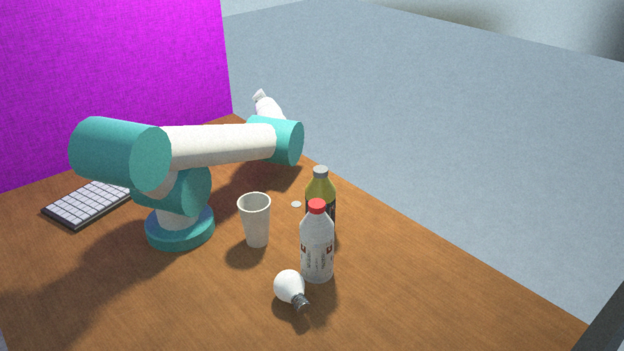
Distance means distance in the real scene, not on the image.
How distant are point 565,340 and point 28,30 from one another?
123.2 centimetres

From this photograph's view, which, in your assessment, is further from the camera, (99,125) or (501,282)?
(501,282)

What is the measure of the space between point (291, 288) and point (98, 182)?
23.94 inches

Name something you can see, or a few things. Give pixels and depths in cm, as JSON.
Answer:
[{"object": "cup", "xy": [255, 219], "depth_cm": 87.3}, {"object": "bottle", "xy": [317, 244], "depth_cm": 78.7}, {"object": "bulb", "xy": [292, 290], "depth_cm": 77.2}]

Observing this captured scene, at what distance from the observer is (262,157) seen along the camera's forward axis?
1031 millimetres

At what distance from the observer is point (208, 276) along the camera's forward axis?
860mm

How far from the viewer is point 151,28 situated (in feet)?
3.892

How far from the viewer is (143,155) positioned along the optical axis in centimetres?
71.3

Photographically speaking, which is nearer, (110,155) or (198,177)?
(110,155)

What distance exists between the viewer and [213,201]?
1057 millimetres

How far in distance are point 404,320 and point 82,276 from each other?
0.607 metres

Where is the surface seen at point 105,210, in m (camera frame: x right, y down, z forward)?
(-0.463, 0.079, 1.011)

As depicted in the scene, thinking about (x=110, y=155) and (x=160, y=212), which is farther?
(x=160, y=212)

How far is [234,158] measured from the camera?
0.938 m

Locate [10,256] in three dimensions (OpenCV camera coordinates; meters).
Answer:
(-0.607, 0.163, 0.909)

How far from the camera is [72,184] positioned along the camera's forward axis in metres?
1.121

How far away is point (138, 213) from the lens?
3.353 feet

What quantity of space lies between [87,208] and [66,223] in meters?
0.055
